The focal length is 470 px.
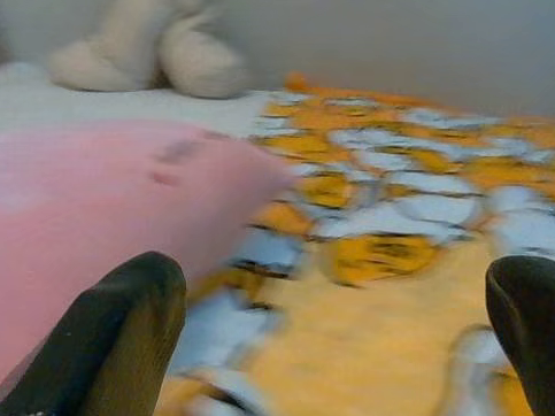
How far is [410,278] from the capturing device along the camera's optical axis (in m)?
0.42

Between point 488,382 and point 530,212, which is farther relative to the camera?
point 530,212

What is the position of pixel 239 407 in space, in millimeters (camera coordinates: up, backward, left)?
(-100, -230, 19)

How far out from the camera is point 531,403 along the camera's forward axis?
8.4 centimetres

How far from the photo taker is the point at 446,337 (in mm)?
346

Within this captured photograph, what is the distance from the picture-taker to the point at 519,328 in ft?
0.29

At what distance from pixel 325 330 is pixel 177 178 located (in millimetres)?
156

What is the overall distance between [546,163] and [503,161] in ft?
0.25

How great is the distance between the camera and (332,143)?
831 mm

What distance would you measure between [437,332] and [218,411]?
0.653 ft

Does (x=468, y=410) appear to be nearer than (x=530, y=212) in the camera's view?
Yes

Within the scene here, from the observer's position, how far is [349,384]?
0.30m

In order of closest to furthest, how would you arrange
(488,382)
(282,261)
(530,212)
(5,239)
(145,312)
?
(145,312)
(5,239)
(488,382)
(282,261)
(530,212)

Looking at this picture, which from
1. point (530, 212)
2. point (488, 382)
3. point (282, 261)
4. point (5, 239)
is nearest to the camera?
point (5, 239)

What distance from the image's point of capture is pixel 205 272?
1.127ft

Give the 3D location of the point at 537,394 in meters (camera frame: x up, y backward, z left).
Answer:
(-0.034, -0.082, -0.048)

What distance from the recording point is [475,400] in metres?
0.29

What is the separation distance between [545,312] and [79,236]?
22.9 cm

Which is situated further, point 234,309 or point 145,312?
point 234,309

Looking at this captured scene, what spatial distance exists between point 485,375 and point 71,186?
295 mm

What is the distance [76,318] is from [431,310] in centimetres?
35.3

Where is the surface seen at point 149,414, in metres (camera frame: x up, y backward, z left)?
(-0.037, -0.082, 0.023)

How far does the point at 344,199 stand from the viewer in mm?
594
